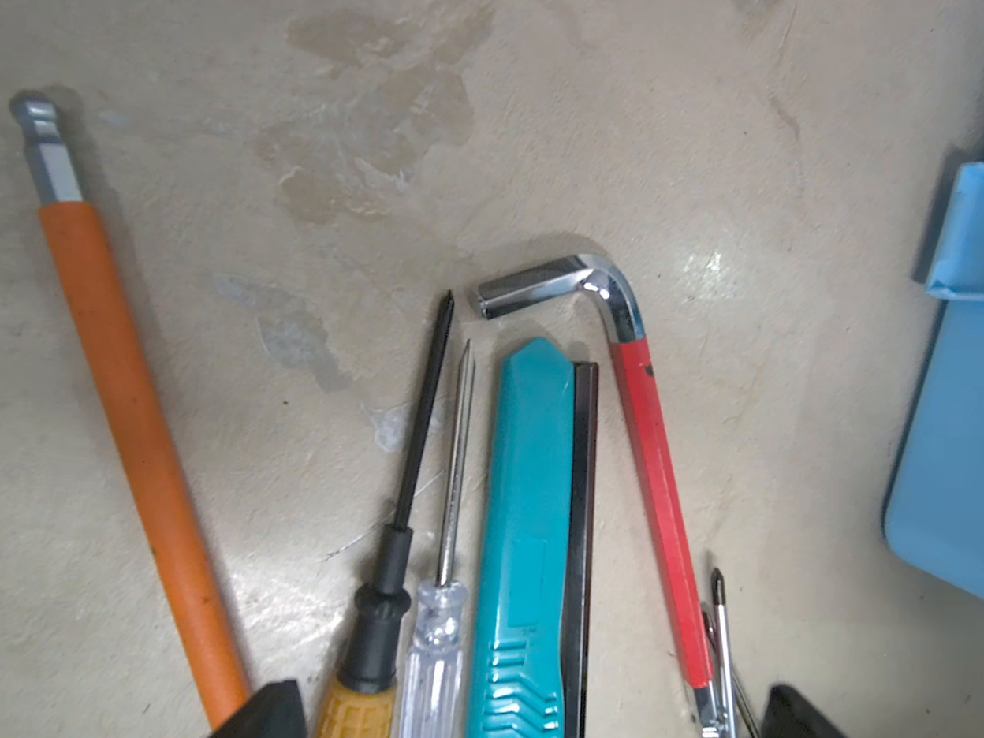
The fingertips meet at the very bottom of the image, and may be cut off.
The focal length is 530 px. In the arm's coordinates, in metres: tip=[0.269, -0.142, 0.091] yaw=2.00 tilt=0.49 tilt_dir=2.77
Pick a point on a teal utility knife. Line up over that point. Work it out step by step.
Teal utility knife: pixel (527, 571)
Where the gripper would land: (438, 565)
Error right in the image ≈ 0.027 m
Error up in the image ≈ -0.004 m
Image right, in the arm's axes = (cos(yaw), sin(yaw)) = (cos(2.00), sin(2.00)) = (-0.416, 0.909)
Image up, in the arm's axes = (-sin(yaw), cos(yaw)) = (-0.909, -0.416)
Move = error right × image right + error up × image up = 0.027 × (-0.416, 0.909) + (-0.004) × (-0.909, -0.416) = (-0.008, 0.026) m
New position = tip + move = (0.269, -0.142) + (-0.008, 0.026) = (0.261, -0.116) m
Length of the move = √((-0.008)² + 0.026²) = 0.027 m
Lined up already (within 0.02 m)? 0.027 ≥ 0.02, so no
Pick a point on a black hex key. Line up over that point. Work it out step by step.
Black hex key: pixel (583, 571)
Where the gripper would land: (438, 565)
Error right in the image ≈ 0.049 m
Error up in the image ≈ -0.008 m
Image right, in the arm's axes = (cos(yaw), sin(yaw)) = (cos(2.00), sin(2.00)) = (-0.416, 0.909)
Image up, in the arm's axes = (-sin(yaw), cos(yaw)) = (-0.909, -0.416)
Move = error right × image right + error up × image up = 0.049 × (-0.416, 0.909) + (-0.008) × (-0.909, -0.416) = (-0.013, 0.048) m
New position = tip + move = (0.269, -0.142) + (-0.013, 0.048) = (0.256, -0.094) m
Length of the move = √((-0.013)² + 0.048²) = 0.050 m
Lined up already (within 0.02 m)? 0.050 ≥ 0.02, so no
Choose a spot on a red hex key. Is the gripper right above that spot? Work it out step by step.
Red hex key: pixel (657, 482)
Where the gripper would land: (438, 565)
Error right in the image ≈ 0.075 m
Error up in the image ≈ 0.017 m
Image right, in the arm's axes = (cos(yaw), sin(yaw)) = (cos(2.00), sin(2.00)) = (-0.416, 0.909)
Image up, in the arm's axes = (-sin(yaw), cos(yaw)) = (-0.909, -0.416)
Move = error right × image right + error up × image up = 0.075 × (-0.416, 0.909) + 0.017 × (-0.909, -0.416) = (-0.047, 0.061) m
New position = tip + move = (0.269, -0.142) + (-0.047, 0.061) = (0.222, -0.081) m
Length of the move = √((-0.047)² + 0.061²) = 0.077 m
Lined up (within 0.02 m)? 0.077 ≥ 0.02, so no
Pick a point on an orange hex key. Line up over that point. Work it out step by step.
Orange hex key: pixel (128, 384)
Where the gripper would land: (438, 565)
Error right in the image ≈ -0.072 m
Error up in the image ≈ 0.054 m
Image right, in the arm's axes = (cos(yaw), sin(yaw)) = (cos(2.00), sin(2.00)) = (-0.416, 0.909)
Image up, in the arm's axes = (-sin(yaw), cos(yaw)) = (-0.909, -0.416)
Move = error right × image right + error up × image up = -0.072 × (-0.416, 0.909) + 0.054 × (-0.909, -0.416) = (-0.019, -0.088) m
New position = tip + move = (0.269, -0.142) + (-0.019, -0.088) = (0.250, -0.230) m
Length of the move = √((-0.019)² + (-0.088)²) = 0.090 m
Lined up already (within 0.02 m)? 0.090 ≥ 0.02, so no
